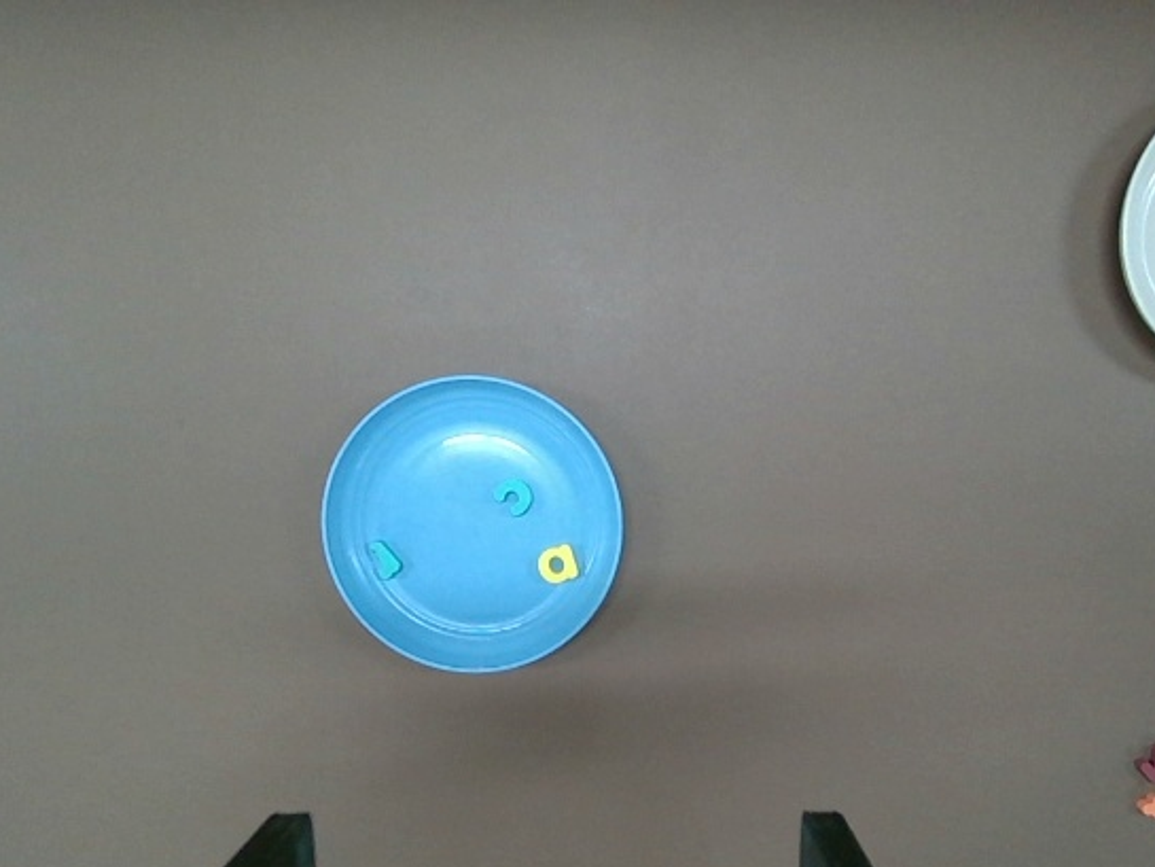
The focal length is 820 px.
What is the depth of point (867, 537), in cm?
57.1
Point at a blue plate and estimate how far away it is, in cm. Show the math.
Pixel: (439, 624)
Endpoints: (321, 524), (624, 524)
Size in pixels = 624 - 321 = 303 px
Physical size: about 20.1 cm
Depth = focal length * physical size / size in pixels = 820 * 20.1 / 303 = 54.4 cm
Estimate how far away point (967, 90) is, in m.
0.535
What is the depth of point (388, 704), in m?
0.581
